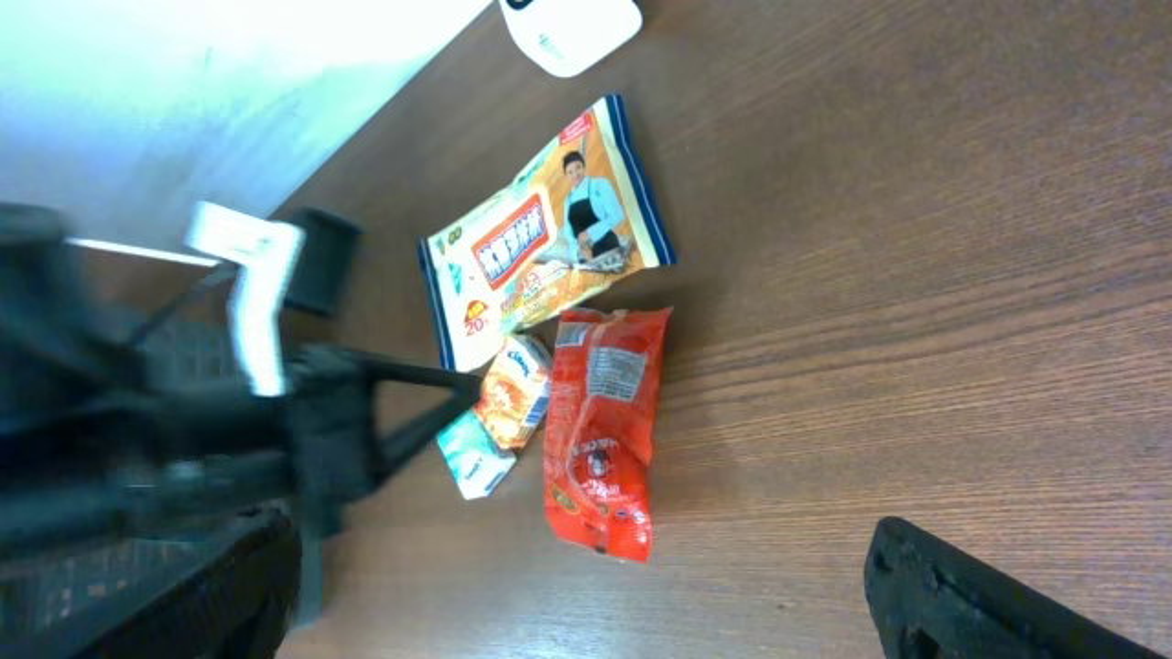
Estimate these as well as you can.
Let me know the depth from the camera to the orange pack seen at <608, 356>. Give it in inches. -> 14.6 in.
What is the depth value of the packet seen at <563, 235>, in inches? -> 16.6 in.
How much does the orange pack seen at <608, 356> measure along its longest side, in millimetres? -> 148 mm.
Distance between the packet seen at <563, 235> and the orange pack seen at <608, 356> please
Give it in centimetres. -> 10.1 cm.
